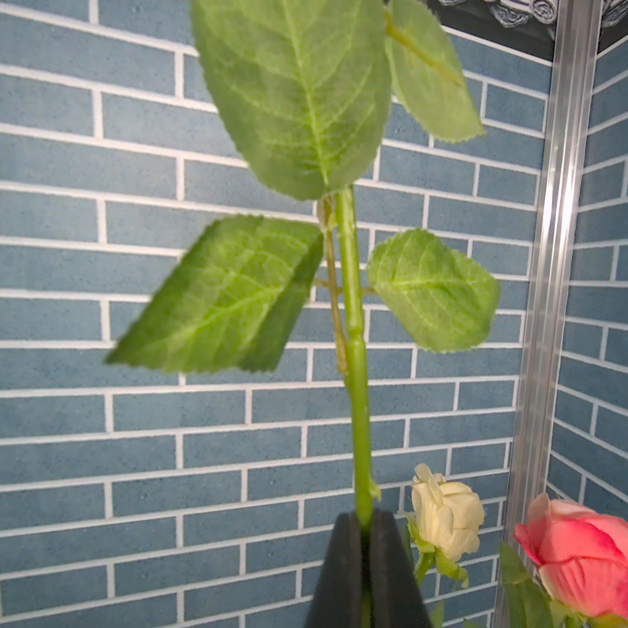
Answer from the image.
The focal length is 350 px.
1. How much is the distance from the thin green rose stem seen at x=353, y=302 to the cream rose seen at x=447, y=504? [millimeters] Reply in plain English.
About 251 mm.
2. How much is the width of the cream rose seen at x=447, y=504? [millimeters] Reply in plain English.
Close to 56 mm.
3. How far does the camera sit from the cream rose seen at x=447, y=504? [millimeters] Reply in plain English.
279 mm or so.
